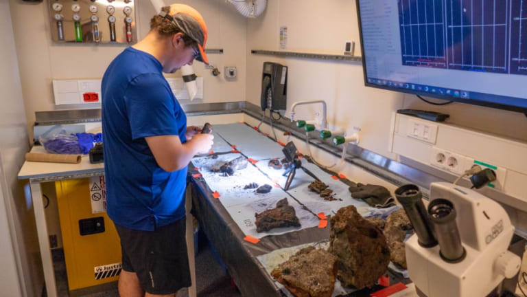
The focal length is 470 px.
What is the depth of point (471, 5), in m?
1.293
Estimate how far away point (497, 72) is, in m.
1.295
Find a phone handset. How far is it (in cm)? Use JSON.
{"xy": [265, 93], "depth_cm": 241.0}
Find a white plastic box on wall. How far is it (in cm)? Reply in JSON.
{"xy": [77, 91], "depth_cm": 244.3}
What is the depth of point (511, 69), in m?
1.265
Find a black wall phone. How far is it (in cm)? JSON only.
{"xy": [274, 86], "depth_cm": 236.2}
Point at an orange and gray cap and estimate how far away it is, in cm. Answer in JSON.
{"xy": [189, 25], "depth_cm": 145.9}
